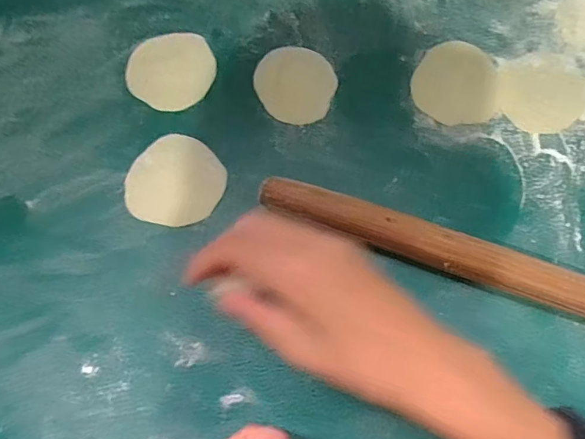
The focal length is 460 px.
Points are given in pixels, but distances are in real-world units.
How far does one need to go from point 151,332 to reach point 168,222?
0.250 ft

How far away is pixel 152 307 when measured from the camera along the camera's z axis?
1.061ft

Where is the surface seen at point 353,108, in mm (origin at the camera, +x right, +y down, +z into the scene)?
(46, -81, 340)

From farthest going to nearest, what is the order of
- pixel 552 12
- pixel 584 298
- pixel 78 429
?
pixel 552 12
pixel 78 429
pixel 584 298

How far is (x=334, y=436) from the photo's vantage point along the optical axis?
0.953 feet

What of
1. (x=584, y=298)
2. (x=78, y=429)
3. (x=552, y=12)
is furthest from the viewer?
(x=552, y=12)

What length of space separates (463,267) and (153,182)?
22.1 cm

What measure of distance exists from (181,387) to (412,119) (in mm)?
243

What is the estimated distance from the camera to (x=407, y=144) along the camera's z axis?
328 millimetres

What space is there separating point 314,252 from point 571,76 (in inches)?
9.69

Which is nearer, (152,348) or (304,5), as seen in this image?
(152,348)

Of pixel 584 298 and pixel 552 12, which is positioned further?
pixel 552 12

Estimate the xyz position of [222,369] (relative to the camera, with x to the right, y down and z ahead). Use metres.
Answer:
(-0.045, 0.100, 0.309)

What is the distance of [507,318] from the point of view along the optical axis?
290 mm

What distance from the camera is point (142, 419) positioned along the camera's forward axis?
30.7 cm

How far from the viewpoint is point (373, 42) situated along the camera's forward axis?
352 millimetres

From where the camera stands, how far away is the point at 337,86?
34.6 centimetres

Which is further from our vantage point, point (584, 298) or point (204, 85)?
point (204, 85)

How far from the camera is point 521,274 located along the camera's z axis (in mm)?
274

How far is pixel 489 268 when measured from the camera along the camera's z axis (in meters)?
0.28

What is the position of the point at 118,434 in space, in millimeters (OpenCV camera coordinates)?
(-111, 139, 306)

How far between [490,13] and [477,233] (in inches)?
6.76

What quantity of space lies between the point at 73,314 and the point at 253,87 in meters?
0.20
